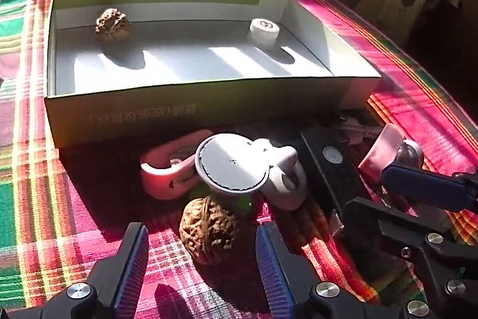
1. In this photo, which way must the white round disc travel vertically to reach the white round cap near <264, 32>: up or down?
Up
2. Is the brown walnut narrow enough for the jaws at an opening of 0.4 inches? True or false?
False
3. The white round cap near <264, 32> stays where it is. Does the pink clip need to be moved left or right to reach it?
Right
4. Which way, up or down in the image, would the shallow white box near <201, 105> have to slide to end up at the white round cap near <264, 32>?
Up
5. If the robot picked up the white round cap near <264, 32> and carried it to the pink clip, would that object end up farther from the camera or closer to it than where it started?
Closer
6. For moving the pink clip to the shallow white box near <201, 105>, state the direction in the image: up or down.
Up
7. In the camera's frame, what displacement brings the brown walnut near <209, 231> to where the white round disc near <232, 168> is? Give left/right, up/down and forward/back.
Right: 0.4 inches, up: 1.0 inches and forward: 0.5 inches
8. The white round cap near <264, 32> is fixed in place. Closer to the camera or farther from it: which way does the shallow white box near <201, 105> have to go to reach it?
Farther
